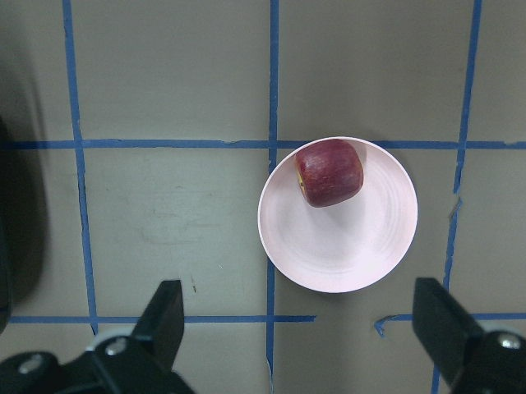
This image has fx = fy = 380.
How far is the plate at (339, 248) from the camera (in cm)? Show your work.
Physical size ≈ 19.6 cm
Edges: (258, 214), (417, 214)
Size in pixels = 417 − 258 = 159 px
Depth = focal length × physical size / size in pixels = 380 × 19.6 / 159 = 46.8 cm
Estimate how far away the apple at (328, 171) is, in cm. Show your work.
Physical size ≈ 6.9 cm
Edges: (299, 182), (360, 161)
Size in pixels = √((360 − 299)² + (182 − 161)²) = 65 px
Depth = focal length × physical size / size in pixels = 380 × 6.9 / 65 = 40.3 cm
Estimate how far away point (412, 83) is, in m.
0.47
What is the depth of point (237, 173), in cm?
48.7
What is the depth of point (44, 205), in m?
0.49
